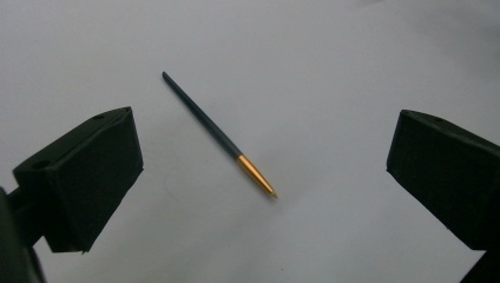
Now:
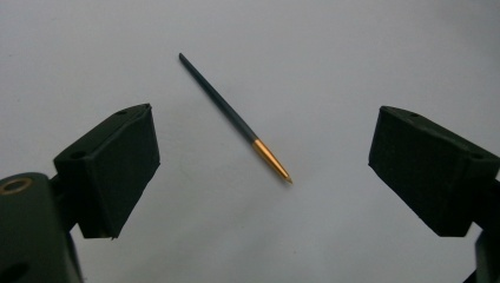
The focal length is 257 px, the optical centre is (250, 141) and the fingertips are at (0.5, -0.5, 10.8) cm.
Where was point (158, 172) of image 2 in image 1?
[141, 181]
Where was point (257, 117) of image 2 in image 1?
[241, 133]
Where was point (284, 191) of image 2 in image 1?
[273, 208]
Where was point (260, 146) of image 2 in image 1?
[244, 162]
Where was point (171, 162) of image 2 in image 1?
[155, 181]
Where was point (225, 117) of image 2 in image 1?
[209, 134]
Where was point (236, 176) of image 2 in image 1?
[221, 193]
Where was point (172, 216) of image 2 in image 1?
[155, 237]
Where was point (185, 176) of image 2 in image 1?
[169, 195]
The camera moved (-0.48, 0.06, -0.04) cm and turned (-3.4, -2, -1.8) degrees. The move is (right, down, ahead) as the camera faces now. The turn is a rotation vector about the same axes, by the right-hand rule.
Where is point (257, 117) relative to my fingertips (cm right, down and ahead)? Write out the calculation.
Same point in image 1: (241, 133)
Lens distortion: small
Without the rotation = (241, 133) rotated by (3.4, 2, 1.8) degrees = (250, 118)
Shift in x = 250 - 257 = -7 px, too small to triangulate
Estimated depth: about 20.7 cm
Right of the camera = (x - centre x) * depth / focal length = (257 - 250) * 20.7 / 257 = 0.6 cm
Down from the camera = (y - centre y) * depth / focal length = (117 - 141) * 20.7 / 257 = -1.9 cm
Offset = (right, down, depth) - fingertips = (0.6, -1.9, 20.7) - (0.5, -0.5, 10.8) = (0.1, -1.4, 9.9) cm
Between the fingers? no
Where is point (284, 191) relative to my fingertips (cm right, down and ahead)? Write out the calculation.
Same point in image 1: (273, 208)
Lens distortion: small
Without the rotation = (273, 208) rotated by (3.4, 2, 1.8) degrees = (280, 193)
Shift in x = 280 - 284 = -4 px, too small to triangulate
Estimated depth: about 17.9 cm
Right of the camera = (x - centre x) * depth / focal length = (284 - 250) * 17.9 / 257 = 2.4 cm
Down from the camera = (y - centre y) * depth / focal length = (191 - 141) * 17.9 / 257 = 3.5 cm
Offset = (right, down, depth) - fingertips = (2.4, 3.5, 17.9) - (0.5, -0.5, 10.8) = (1.9, 4.0, 7.1) cm
Between the fingers? no
